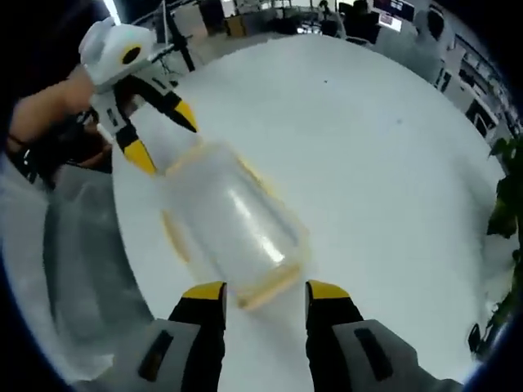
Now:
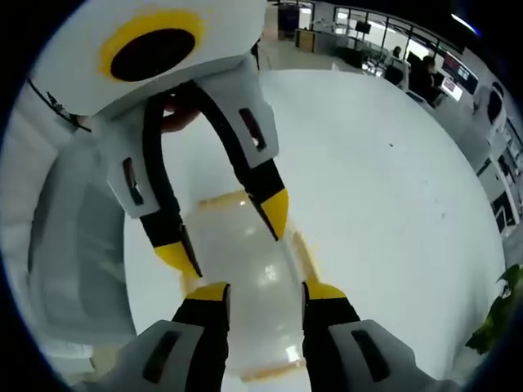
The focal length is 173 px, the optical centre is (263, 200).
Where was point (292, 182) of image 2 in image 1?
[245, 139]
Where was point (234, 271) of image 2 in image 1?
[219, 224]
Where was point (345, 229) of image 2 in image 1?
[303, 156]
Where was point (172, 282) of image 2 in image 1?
[174, 258]
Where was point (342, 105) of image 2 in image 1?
[276, 67]
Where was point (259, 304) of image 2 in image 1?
[249, 244]
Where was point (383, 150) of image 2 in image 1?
[323, 88]
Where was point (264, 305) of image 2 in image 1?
[254, 243]
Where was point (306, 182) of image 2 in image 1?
[257, 134]
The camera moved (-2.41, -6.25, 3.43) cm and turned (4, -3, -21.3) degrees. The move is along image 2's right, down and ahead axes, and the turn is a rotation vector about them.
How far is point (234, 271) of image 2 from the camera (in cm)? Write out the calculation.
In image 1: (219, 224)
Lens distortion: too large to triangulate
Depth: about 20.4 cm
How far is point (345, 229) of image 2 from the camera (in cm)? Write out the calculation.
In image 1: (303, 156)
Lens distortion: too large to triangulate
Depth: about 22.8 cm
